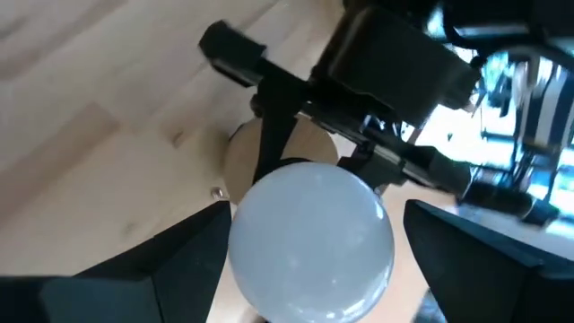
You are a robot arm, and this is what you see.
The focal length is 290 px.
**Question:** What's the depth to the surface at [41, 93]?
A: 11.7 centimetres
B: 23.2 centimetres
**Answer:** B

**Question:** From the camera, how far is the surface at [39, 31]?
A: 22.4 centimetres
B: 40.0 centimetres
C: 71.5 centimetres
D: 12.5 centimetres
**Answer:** A

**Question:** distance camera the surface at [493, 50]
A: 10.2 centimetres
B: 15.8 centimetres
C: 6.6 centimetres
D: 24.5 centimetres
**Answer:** B

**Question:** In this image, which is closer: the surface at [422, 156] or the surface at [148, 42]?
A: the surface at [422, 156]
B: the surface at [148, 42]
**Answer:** A

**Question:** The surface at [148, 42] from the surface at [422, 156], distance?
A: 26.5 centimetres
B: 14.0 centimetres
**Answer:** A

